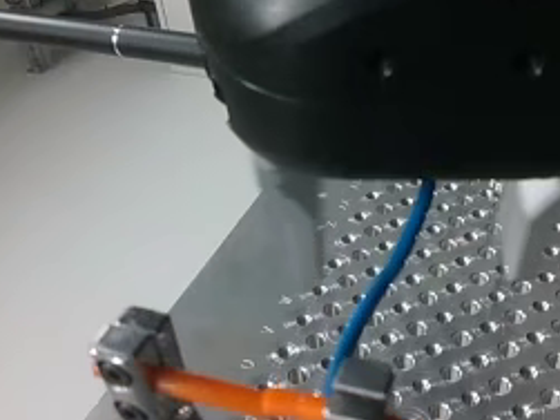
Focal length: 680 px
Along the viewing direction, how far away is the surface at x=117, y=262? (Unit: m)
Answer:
1.476 metres
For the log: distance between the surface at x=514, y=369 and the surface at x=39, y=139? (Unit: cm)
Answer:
178.8 centimetres
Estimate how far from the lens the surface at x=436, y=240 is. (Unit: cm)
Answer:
34.3 centimetres
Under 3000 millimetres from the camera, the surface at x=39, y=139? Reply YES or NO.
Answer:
YES
